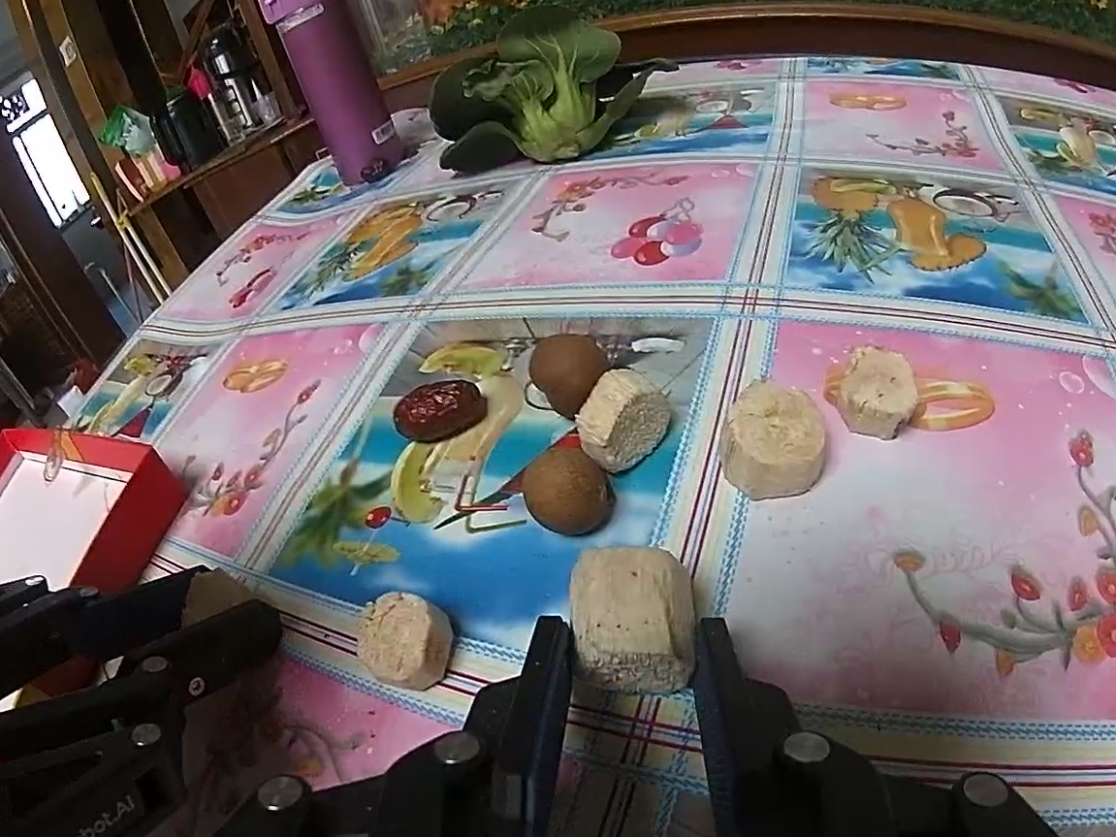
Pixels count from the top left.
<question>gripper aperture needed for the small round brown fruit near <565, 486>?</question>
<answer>0.024 m</answer>
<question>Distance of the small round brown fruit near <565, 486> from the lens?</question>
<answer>0.146 m</answer>
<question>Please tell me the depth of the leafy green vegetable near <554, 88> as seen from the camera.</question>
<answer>0.302 m</answer>
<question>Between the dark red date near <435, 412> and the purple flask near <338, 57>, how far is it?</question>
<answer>0.396 m</answer>
